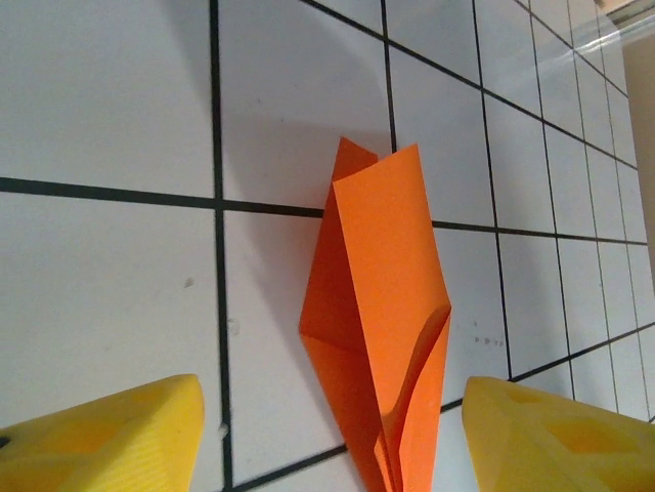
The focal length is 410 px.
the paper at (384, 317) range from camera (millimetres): 170
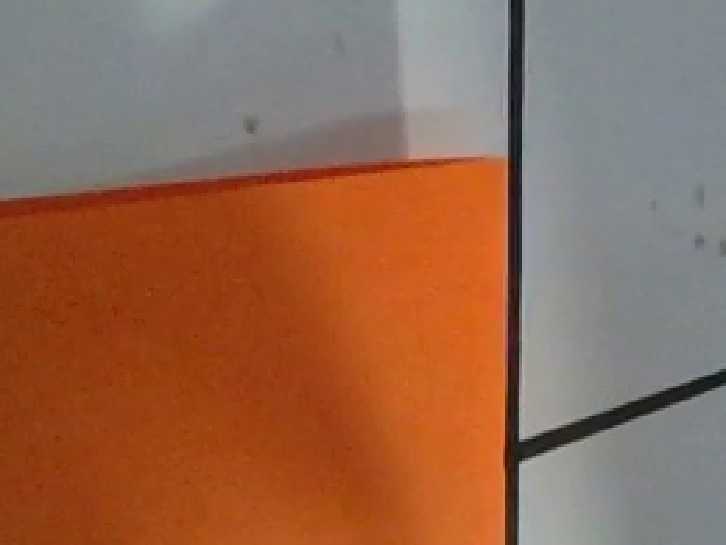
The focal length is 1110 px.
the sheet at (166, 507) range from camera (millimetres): 132
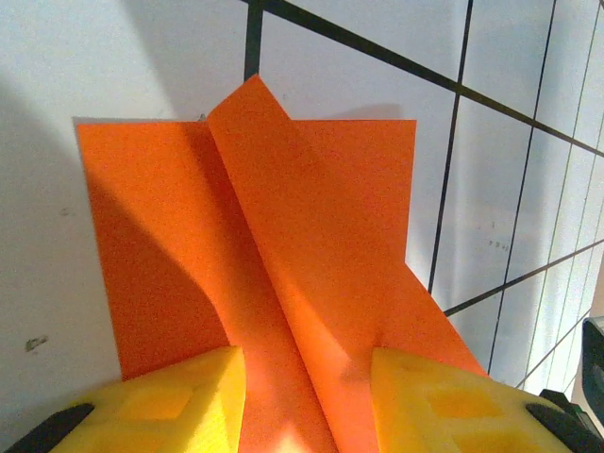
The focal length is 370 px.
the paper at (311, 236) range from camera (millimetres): 85
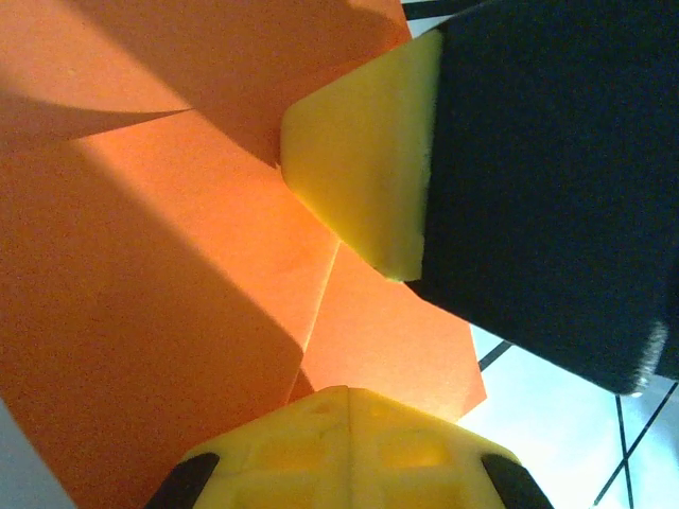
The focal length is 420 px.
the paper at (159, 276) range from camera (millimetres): 73
